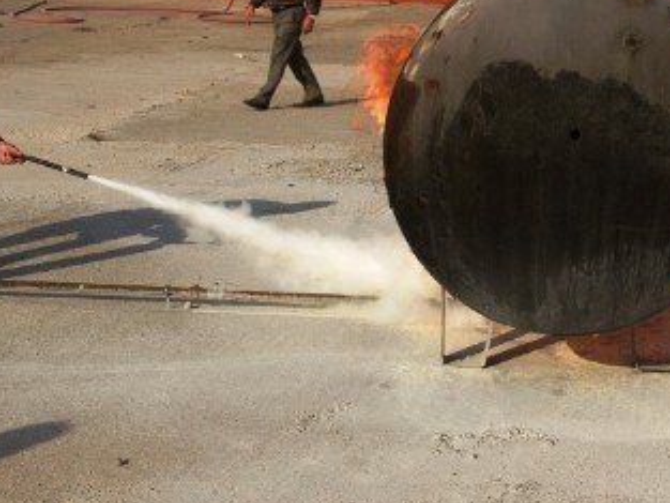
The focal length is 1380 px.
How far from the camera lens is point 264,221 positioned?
8.64m

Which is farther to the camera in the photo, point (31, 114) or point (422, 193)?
point (31, 114)

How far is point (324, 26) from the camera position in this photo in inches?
1017

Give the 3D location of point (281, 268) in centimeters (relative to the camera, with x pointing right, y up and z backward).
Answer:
(-29, -9, -762)

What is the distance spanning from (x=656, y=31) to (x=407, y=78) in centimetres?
95

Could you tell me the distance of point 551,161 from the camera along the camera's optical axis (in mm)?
5167

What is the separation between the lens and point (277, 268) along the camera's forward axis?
7616mm

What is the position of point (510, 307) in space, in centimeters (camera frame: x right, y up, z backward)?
(70, -22, -548)

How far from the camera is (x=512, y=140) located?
514 cm

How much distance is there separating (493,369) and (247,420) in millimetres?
1168

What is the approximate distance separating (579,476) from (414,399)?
0.96 meters

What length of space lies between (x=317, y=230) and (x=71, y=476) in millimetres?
3738

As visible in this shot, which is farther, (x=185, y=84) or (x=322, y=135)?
(x=185, y=84)

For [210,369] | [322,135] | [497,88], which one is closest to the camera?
[497,88]

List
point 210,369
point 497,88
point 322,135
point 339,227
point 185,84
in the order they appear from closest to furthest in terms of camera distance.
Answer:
1. point 497,88
2. point 210,369
3. point 339,227
4. point 322,135
5. point 185,84

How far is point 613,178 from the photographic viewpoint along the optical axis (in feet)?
17.0

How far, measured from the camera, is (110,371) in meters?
5.98

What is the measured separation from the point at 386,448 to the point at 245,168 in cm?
560

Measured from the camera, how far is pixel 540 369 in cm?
596

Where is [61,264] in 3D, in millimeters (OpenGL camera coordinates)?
(-1513, -69, -7761)

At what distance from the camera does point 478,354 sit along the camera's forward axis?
20.0ft

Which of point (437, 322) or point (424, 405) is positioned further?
point (437, 322)

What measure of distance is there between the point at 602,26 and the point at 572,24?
0.11m
